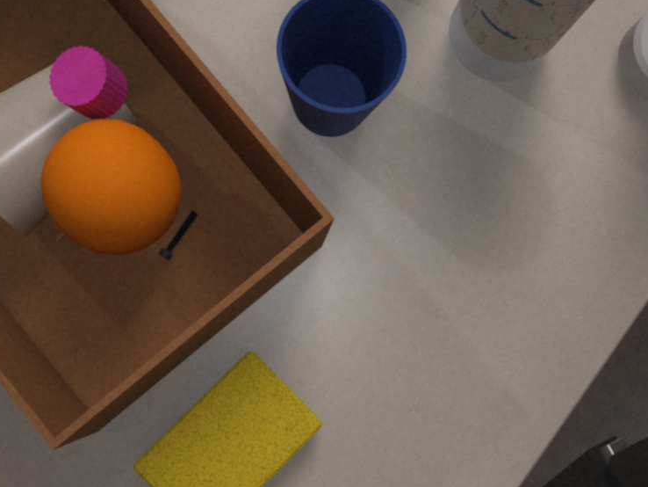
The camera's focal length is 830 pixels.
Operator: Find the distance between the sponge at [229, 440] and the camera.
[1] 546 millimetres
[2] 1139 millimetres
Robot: 1
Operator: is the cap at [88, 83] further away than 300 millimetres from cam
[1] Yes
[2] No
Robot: 1
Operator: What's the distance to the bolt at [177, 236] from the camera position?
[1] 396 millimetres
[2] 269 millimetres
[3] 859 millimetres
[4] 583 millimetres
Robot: 4
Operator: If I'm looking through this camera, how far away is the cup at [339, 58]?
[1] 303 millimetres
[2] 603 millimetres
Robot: 2
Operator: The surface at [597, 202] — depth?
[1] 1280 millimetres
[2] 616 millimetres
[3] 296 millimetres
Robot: 2
